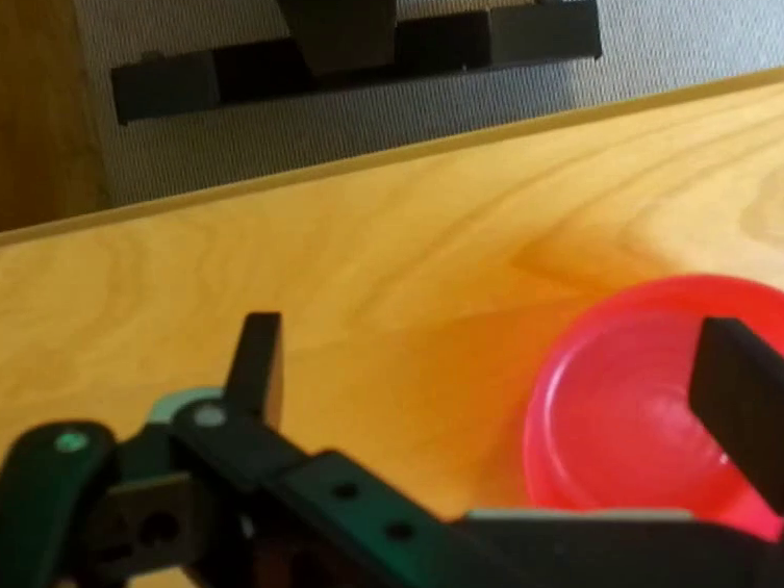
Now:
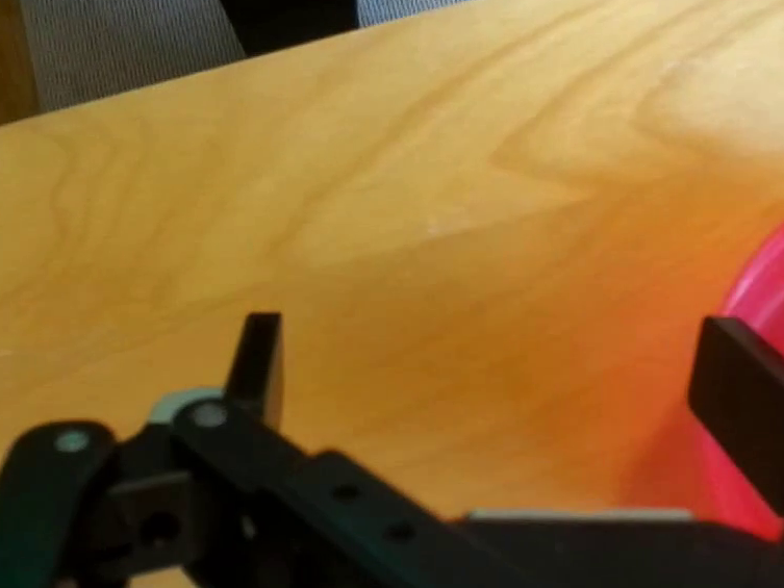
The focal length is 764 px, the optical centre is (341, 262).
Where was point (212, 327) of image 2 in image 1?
[307, 371]
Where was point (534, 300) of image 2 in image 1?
[534, 365]
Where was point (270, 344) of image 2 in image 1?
on the gripper
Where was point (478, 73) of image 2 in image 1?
[506, 198]
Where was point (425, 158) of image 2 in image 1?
[464, 259]
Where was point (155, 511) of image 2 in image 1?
on the gripper
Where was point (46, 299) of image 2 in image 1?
[189, 344]
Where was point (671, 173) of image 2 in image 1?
[637, 280]
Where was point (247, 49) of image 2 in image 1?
[289, 33]
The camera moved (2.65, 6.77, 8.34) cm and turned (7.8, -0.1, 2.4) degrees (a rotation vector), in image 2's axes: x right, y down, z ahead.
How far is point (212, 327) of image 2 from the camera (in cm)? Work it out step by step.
Same point in image 1: (307, 371)
Lens distortion: small
Without the rotation = (307, 371) rotated by (-7.8, 0.1, -2.4) degrees = (314, 481)
Disparity in y = 481 - 327 = 154 px
Pixels from centre = 481 - 262 = 219 px
Depth = (focal length * move down - pixels from centre * move ahead) / disparity = (764 * 6.77 - 219 * 8.34) / 154 = (5172.28 - 1826.46) / 154 = 3345.82 / 154 = 21.7 cm
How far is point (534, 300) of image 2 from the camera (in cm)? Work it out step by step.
Same point in image 1: (534, 365)
Lens distortion: small
Without the rotation = (534, 365) rotated by (-7.8, 0.1, -2.4) degrees = (547, 465)
Disparity in y = 465 - 300 = 165 px
Pixels from centre = 465 - 262 = 203 px
Depth = (focal length * move down - pixels from centre * move ahead) / disparity = (764 * 6.77 - 203 * 8.34) / 165 = (5172.28 - 1693.02) / 165 = 3479.26 / 165 = 21.1 cm
